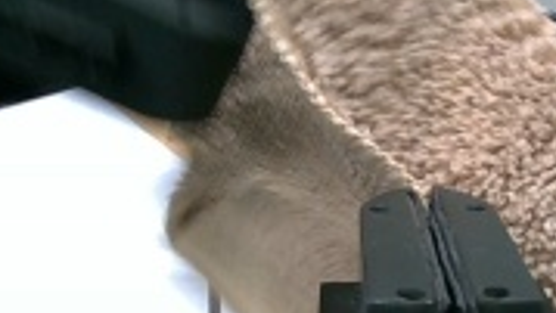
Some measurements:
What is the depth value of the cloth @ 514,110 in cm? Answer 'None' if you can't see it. Maybe 14.3 cm.
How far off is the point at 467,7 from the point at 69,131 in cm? It comes to 53.6 cm.
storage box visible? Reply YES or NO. NO.
